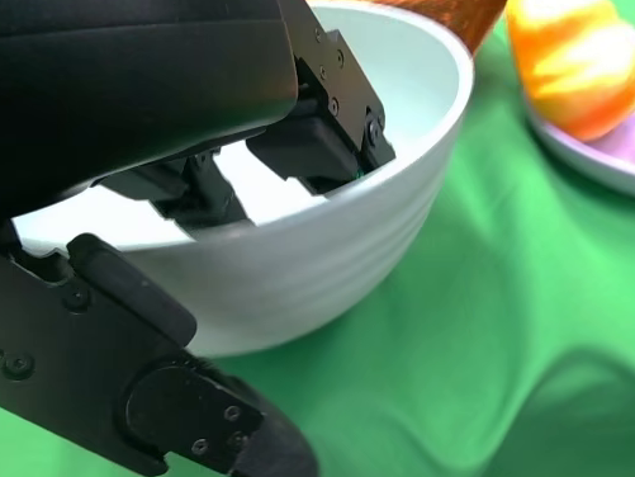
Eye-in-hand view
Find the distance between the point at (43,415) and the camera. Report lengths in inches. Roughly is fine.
3 inches
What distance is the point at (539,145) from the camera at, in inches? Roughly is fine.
12 inches
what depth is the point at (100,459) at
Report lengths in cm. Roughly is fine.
18 centimeters
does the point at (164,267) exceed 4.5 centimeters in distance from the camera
yes
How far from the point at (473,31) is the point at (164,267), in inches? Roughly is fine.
12 inches
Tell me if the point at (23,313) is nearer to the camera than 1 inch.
no
